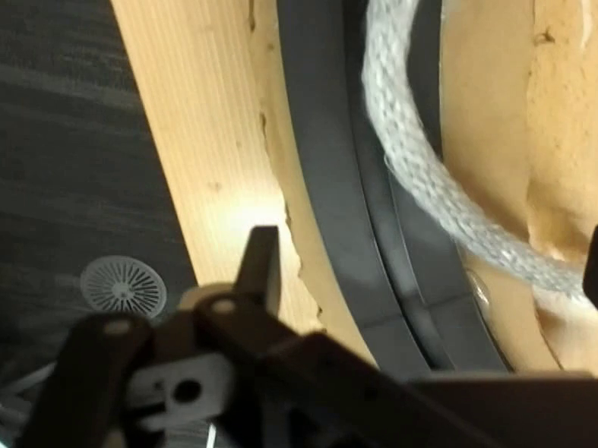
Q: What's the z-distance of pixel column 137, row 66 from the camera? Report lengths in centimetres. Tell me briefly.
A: Depth: 31.0 cm.
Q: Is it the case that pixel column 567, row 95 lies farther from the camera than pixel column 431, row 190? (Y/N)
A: Y
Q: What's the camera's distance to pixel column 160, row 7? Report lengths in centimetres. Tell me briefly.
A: Its depth is about 29.2 cm.
